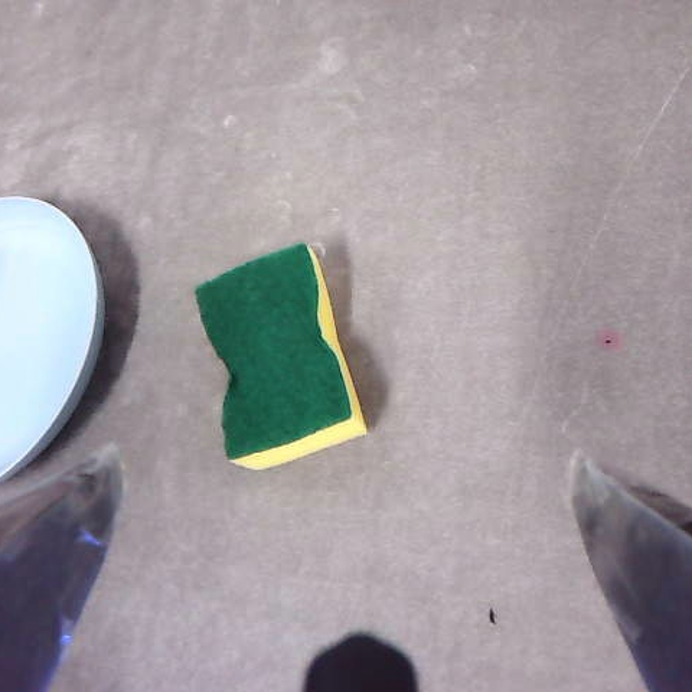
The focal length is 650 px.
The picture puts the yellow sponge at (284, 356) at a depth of 318 millimetres.
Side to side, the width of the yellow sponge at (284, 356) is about 59 millimetres.
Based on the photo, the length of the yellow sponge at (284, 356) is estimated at 104 millimetres.
